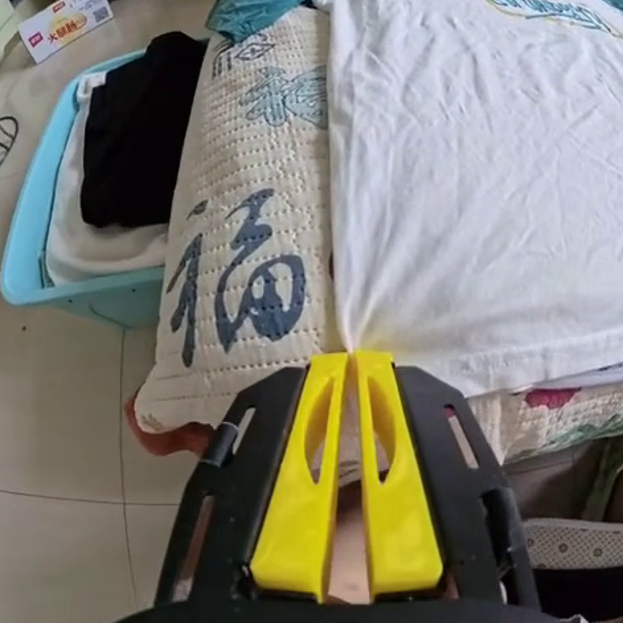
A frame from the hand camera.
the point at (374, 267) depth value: 23 cm
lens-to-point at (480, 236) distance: 23 cm
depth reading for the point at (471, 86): 29 cm
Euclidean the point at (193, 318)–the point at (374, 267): 13 cm
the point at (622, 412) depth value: 29 cm
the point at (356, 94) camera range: 29 cm
